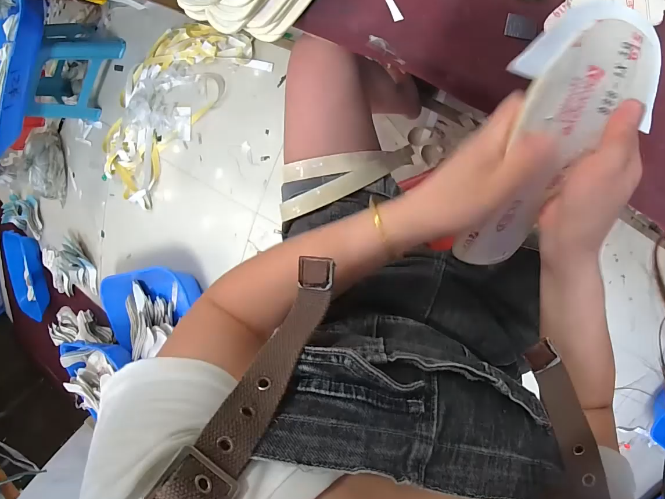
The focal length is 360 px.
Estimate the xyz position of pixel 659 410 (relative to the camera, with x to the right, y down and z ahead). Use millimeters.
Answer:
(1337, 719, 913)

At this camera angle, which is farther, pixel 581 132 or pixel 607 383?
pixel 607 383

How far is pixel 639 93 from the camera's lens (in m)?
0.15

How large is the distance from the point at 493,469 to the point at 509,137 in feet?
0.68

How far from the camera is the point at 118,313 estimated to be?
4.548ft

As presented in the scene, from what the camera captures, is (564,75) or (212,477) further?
(564,75)

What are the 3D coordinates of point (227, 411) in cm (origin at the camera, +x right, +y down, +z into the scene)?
(-5.6, 7.9, 16.0)

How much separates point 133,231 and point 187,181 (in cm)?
40.4

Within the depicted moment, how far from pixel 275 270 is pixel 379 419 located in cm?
15.0

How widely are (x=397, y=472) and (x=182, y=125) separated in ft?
4.18

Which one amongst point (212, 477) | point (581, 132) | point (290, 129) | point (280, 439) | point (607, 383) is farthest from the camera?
point (290, 129)

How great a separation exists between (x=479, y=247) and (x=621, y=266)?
0.98 metres

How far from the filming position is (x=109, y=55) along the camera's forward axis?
45.93 inches

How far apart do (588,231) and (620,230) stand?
0.96 metres

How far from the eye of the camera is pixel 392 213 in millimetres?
251

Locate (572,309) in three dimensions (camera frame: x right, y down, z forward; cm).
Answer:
(17.5, 4.6, 21.8)

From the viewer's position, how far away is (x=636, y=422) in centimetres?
97.2

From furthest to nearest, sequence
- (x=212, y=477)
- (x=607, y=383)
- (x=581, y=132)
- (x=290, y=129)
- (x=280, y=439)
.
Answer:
(x=290, y=129), (x=607, y=383), (x=581, y=132), (x=280, y=439), (x=212, y=477)

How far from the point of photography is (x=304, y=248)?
284 millimetres

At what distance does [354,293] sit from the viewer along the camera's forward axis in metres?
0.38

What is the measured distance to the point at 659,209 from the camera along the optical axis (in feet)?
0.86

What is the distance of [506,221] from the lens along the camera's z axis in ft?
0.85
